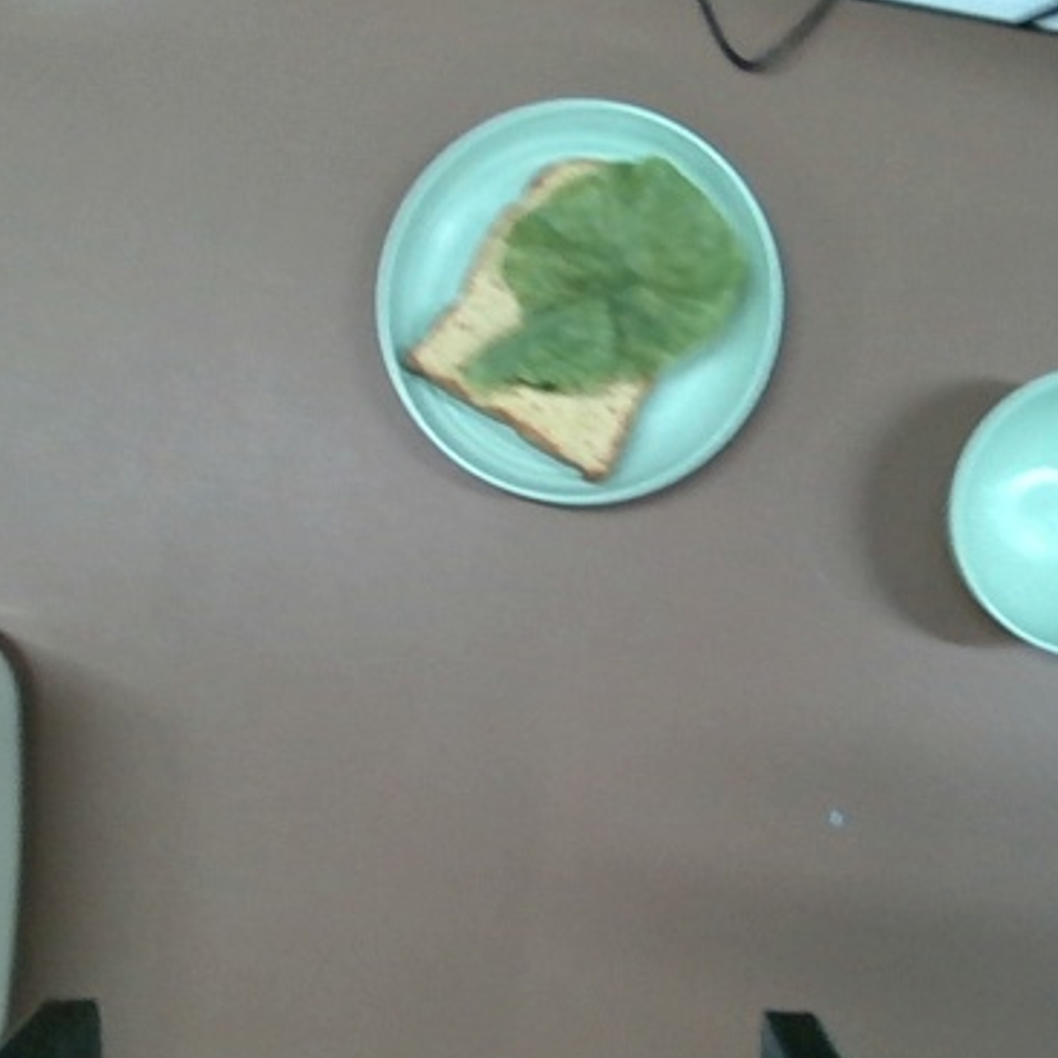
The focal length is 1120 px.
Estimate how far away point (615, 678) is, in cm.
58.1
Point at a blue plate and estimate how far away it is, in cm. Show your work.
Position in the image: (701, 405)
Edges: (579, 99), (579, 503)
Size in pixels = 503 - 99 = 404 px
Physical size ≈ 20.0 cm
Depth = focal length × physical size / size in pixels = 1120 × 20.0 / 404 = 55.4 cm
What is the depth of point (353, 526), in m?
0.585
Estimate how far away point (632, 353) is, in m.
0.544
